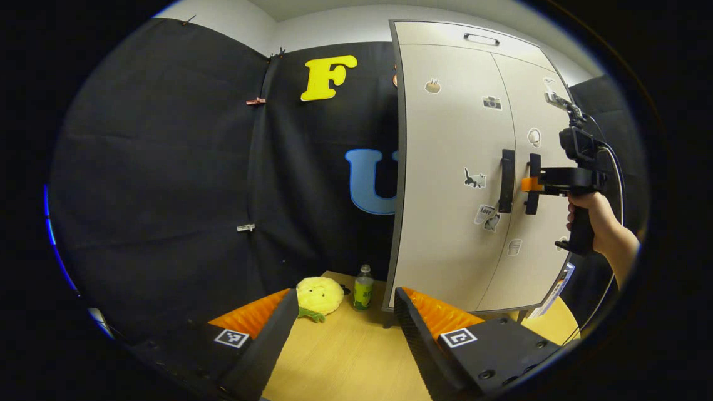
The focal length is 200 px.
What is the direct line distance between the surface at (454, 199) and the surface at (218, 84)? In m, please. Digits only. 0.998
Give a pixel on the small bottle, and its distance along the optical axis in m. (361, 288), 0.615 m
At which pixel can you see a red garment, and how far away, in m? red garment not found
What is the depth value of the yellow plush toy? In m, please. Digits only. 0.656
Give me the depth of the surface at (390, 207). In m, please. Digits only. 0.848
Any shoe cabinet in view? yes
